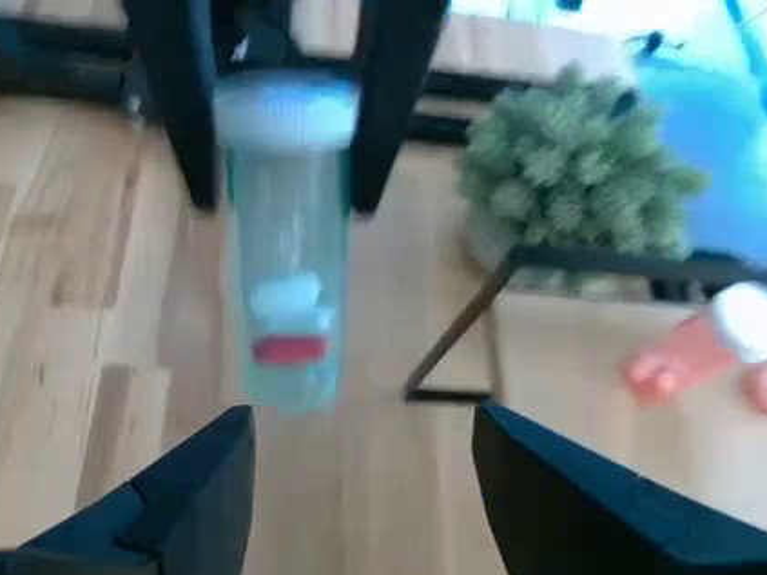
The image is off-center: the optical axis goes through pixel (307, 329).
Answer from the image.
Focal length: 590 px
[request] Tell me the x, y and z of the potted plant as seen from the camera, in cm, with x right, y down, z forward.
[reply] (15.3, -8.6, 34.7)
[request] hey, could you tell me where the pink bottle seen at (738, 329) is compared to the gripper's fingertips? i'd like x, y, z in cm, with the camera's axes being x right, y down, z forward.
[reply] (13.9, -1.8, 9.7)
